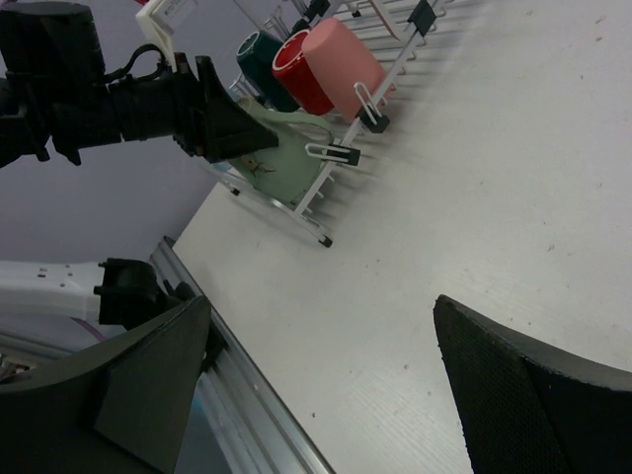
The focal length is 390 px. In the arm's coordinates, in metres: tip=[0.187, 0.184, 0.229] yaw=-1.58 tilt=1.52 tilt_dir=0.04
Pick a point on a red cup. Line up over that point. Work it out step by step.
Red cup: pixel (290, 69)
Where the gripper would land: (510, 400)
Gap right in the picture ≈ -0.128 m
Gap up in the picture ≈ 0.406 m
Picture right, in the arm's axes = (cos(yaw), sin(yaw)) = (cos(-1.58), sin(-1.58)) = (-0.009, -1.000)
Picture up, in the arm's axes = (-sin(yaw), cos(yaw)) = (1.000, -0.009)
Move = gap right * picture right + gap up * picture up = -0.128 * (-0.009, -1.000) + 0.406 * (1.000, -0.009) = (0.407, 0.124) m
Goal = tip + move = (0.187, 0.184) + (0.407, 0.124) = (0.594, 0.308) m
Distance to move = sqrt(0.407^2 + 0.124^2) = 0.425 m
Already lined up (within 0.02 m)? 0.425 >= 0.02, so no
